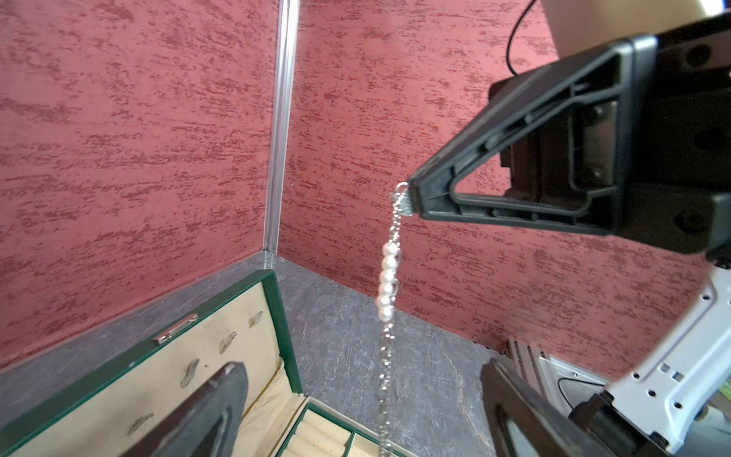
jaws-to-box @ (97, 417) translation:
17.4 centimetres to the left, then 9.3 centimetres down, then 3.5 centimetres forward
